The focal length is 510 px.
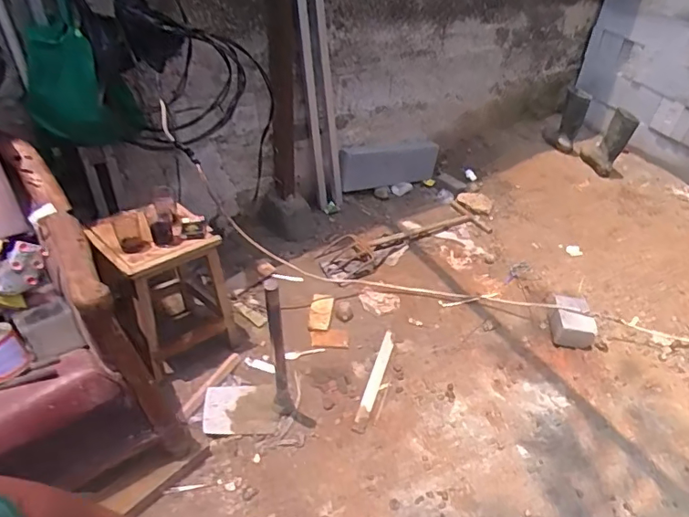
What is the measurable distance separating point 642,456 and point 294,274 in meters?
1.398

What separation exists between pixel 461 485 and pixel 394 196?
1.463 m

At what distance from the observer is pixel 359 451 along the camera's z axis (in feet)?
5.091

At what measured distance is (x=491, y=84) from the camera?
8.518 feet

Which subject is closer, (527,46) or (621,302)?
(621,302)

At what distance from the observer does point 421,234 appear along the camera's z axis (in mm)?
2326

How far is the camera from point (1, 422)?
114.6cm

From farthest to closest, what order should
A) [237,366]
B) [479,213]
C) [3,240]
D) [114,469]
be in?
1. [479,213]
2. [237,366]
3. [114,469]
4. [3,240]

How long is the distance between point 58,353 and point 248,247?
3.097ft

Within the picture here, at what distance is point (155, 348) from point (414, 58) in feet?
5.182

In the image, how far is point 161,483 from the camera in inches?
55.40

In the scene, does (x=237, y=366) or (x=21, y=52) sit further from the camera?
(x=237, y=366)

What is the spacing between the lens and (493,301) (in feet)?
6.665

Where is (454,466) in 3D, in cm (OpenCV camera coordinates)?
(34.2, 63.9, 151.2)

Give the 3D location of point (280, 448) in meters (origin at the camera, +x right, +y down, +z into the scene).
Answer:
(-0.183, 0.569, 1.542)

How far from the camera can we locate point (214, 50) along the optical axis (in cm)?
162.4

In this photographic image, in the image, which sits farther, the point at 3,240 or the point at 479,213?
the point at 479,213

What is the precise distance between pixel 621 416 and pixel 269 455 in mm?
1182

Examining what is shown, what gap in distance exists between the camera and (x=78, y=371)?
1198 millimetres

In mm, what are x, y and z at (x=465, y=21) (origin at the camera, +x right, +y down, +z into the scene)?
(556, -1075, 2266)

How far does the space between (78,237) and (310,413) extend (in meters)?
0.830

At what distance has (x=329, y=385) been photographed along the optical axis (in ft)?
5.656

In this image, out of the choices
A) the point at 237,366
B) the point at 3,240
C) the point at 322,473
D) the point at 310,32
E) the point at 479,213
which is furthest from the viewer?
the point at 479,213
